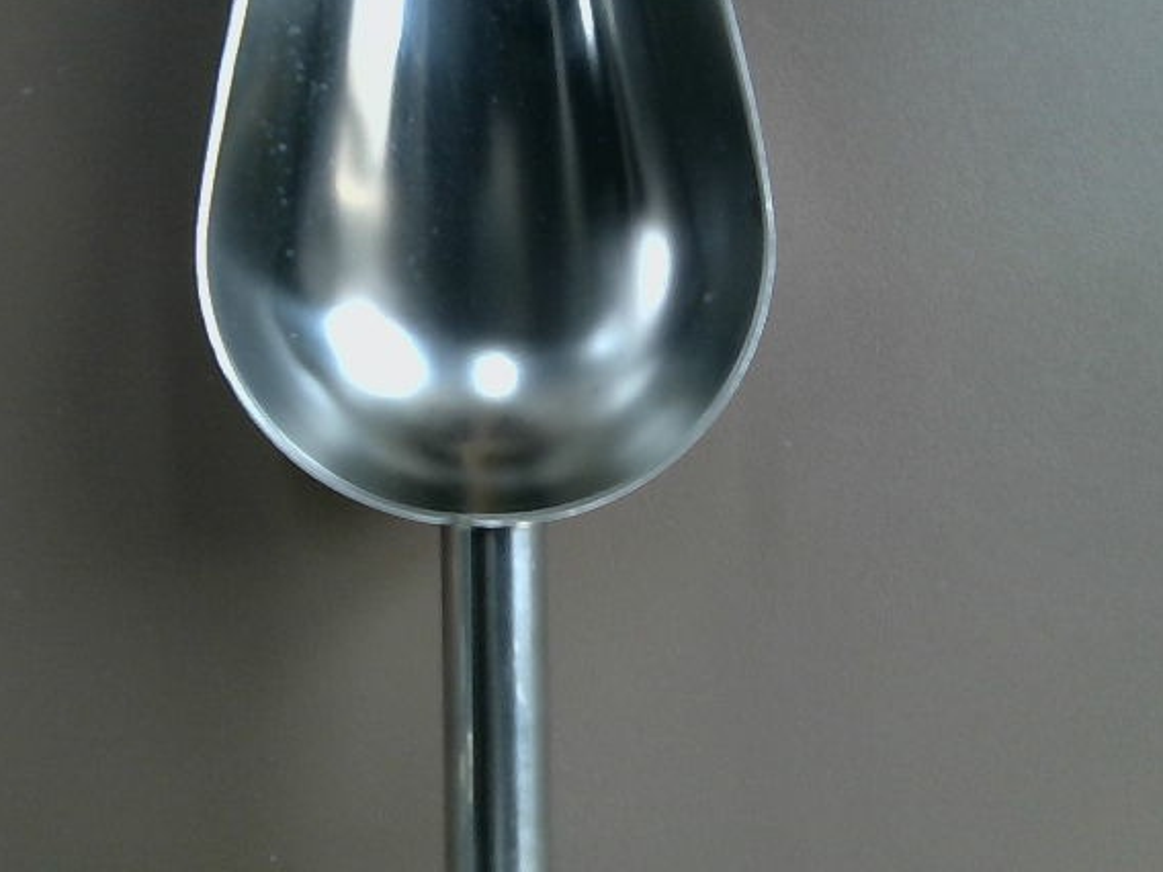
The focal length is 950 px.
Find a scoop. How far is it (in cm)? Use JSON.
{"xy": [512, 359], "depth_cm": 17.7}
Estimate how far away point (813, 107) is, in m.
0.20
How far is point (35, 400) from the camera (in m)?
0.20
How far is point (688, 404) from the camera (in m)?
0.16
